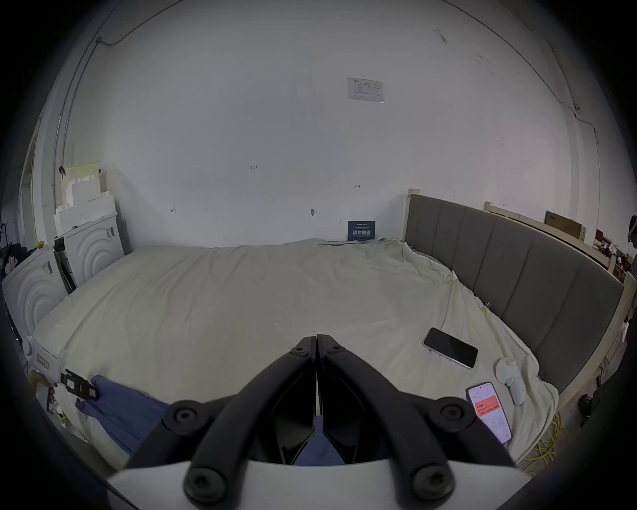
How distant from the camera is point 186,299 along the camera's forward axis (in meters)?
0.544

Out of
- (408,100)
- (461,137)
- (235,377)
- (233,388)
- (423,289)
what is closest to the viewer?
(233,388)

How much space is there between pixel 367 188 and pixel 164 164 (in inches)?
54.47

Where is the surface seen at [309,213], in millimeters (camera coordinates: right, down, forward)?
(-58, -251, 1113)

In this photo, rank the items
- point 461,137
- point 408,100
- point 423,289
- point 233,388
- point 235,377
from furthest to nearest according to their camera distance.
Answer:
1. point 461,137
2. point 408,100
3. point 423,289
4. point 235,377
5. point 233,388

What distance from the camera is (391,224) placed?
116.2cm

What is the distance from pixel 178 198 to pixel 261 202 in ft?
1.991

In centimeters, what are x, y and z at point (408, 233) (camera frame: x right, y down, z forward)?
(52.3, -12.8, 101.4)

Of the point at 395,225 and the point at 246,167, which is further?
the point at 395,225

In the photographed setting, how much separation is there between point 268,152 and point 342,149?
16.81 inches

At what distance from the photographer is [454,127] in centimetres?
89.7

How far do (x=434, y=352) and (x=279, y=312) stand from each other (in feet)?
1.410

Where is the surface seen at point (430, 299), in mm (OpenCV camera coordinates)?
(360, 141, 530)

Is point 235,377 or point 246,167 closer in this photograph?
point 235,377

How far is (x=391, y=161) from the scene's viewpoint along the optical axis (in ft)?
3.318

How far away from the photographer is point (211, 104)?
2.610 feet

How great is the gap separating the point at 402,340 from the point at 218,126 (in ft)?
4.483

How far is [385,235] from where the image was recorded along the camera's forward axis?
118.6 centimetres

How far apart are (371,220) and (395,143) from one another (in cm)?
51.7

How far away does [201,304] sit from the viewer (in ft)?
1.746

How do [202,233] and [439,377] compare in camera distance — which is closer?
[439,377]

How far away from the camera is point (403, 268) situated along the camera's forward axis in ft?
2.395

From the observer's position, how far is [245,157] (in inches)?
37.86
